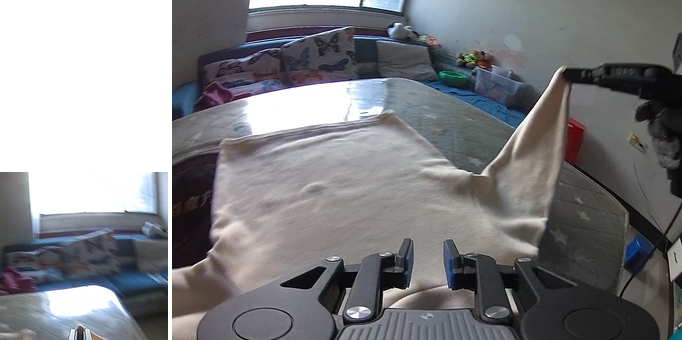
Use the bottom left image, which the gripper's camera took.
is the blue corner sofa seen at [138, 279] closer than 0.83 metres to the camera Nope.
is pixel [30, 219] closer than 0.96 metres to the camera Nope.
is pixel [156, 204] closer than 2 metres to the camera Nope.
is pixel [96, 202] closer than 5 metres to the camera Yep.
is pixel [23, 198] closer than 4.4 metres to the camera Yep.
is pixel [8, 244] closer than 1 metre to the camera Nope.
